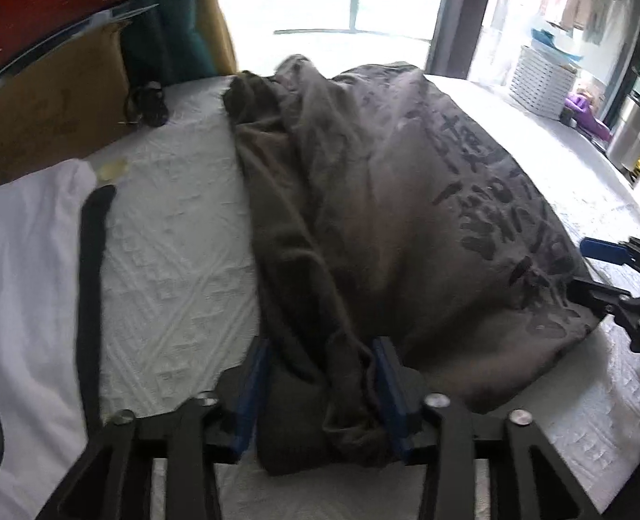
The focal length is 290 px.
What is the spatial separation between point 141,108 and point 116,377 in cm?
26.5

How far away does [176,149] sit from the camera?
22.3cm

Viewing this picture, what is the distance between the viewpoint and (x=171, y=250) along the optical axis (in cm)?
16.3

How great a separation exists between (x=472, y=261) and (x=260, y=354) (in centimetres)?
11.0

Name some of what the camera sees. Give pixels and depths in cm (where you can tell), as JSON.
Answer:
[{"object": "cardboard box", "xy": [40, 111]}, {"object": "white garment", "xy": [7, 267]}, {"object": "dark brown shirt", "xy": [416, 220], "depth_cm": 14.3}]

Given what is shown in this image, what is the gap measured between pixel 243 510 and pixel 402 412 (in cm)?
9.1

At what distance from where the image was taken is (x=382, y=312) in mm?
123

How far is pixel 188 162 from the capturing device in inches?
8.37

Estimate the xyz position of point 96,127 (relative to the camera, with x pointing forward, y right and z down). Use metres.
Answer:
(0.206, -0.226, -0.138)

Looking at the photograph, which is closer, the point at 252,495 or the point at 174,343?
the point at 252,495

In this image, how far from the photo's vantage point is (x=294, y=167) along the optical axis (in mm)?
173

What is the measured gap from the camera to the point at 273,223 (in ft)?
0.462

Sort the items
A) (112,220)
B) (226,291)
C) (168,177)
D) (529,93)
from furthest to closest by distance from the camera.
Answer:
(529,93) → (168,177) → (112,220) → (226,291)

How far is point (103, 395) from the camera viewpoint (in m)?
0.108

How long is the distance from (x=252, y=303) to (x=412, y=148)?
0.135 m

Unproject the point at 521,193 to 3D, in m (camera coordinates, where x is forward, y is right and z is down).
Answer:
(0.174, 0.150, -0.052)

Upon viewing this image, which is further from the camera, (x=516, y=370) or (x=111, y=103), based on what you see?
(x=111, y=103)

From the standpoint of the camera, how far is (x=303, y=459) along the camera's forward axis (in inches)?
3.81
